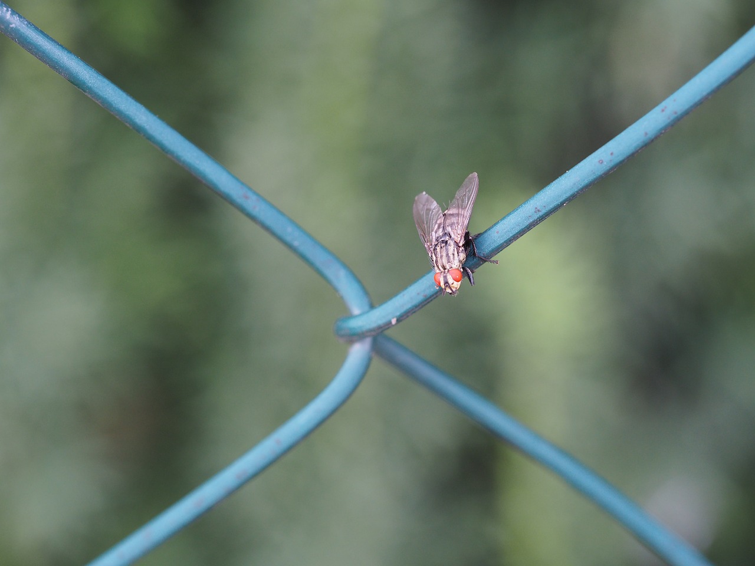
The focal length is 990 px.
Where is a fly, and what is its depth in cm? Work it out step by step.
Position in the image: (448, 234)
Edges: (450, 293), (466, 177)
Apparent size = √((466 − 450)² + (293 − 177)²) = 117 px
Physical size ≈ 1.2 cm
Depth = focal length × physical size ÷ apparent size = 990 × 1.2 ÷ 117 = 10.2 cm
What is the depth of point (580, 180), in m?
0.075
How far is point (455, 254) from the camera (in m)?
0.098
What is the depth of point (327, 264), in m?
0.092
